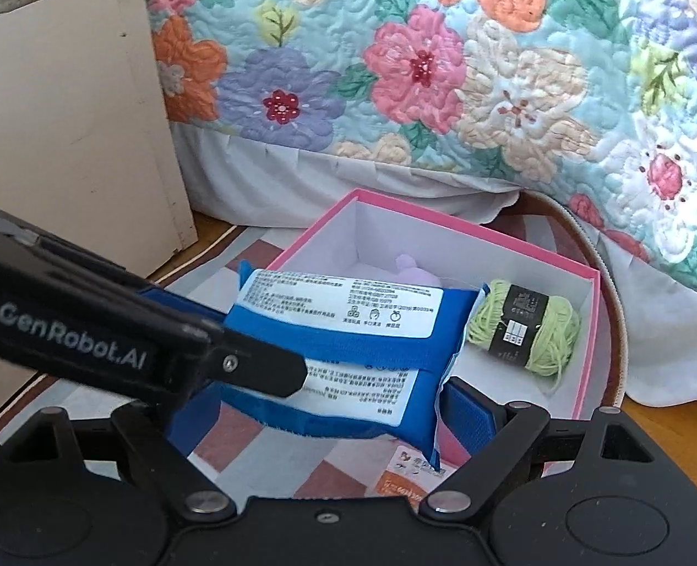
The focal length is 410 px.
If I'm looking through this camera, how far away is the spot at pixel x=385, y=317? Maybe 156 millimeters.
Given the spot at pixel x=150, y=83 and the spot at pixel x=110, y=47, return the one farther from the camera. I think the spot at pixel x=150, y=83.
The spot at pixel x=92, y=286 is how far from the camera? Roughly 74 millimeters.
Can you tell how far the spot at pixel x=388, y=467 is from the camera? 305 millimeters from the camera.
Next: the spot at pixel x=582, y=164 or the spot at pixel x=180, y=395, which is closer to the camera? The spot at pixel x=180, y=395 sits closer.
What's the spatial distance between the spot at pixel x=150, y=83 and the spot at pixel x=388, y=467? Roughly 475 millimeters in a straight line.
